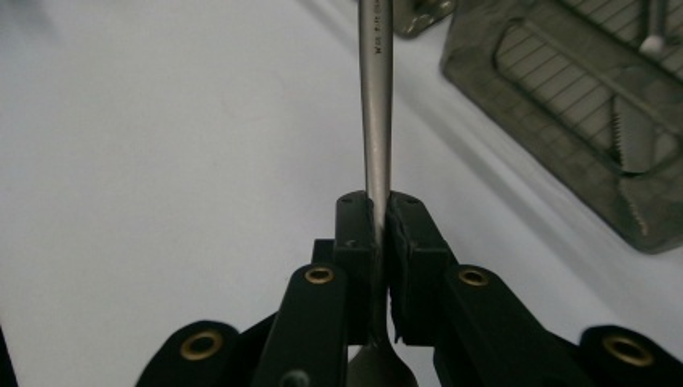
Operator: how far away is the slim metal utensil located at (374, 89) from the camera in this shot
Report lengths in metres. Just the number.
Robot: 0.09
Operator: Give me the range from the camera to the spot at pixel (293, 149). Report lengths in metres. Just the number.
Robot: 0.20
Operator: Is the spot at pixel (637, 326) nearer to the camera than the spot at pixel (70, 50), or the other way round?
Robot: spot at pixel (637, 326)
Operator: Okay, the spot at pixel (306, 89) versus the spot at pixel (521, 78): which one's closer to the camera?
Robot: spot at pixel (521, 78)
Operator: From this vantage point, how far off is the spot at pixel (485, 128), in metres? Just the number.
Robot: 0.20
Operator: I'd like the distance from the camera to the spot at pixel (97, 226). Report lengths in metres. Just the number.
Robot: 0.19
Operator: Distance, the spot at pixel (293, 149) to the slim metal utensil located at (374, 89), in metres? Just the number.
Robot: 0.11
